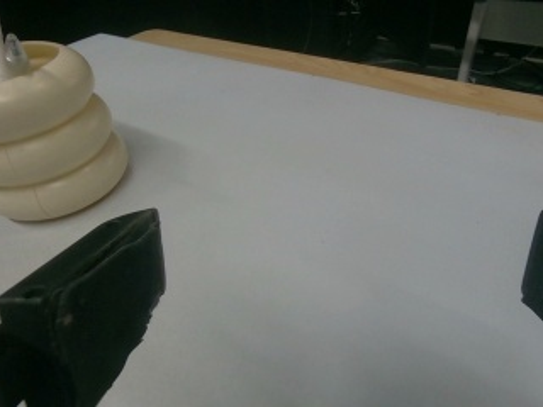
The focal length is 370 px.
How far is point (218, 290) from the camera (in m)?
0.216
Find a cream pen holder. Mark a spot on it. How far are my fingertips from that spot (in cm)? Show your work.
Where the fingertips would meet: pixel (334, 224), depth ≈ 11.2 cm
Cream pen holder: pixel (34, 144), depth ≈ 22.9 cm
Ahead = object depth - fingertip depth = 22.9 - 11.2 = 11.7 cm
Right of the fingertips ≈ -17.8 cm
Down from the fingertips ≈ -4.3 cm
Distance = √(ahead² + right² + down²) = √(11.7² + (-17.8)² + (-4.3)²) = 21.7 cm
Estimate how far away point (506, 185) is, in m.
0.268
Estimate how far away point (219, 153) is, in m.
0.319
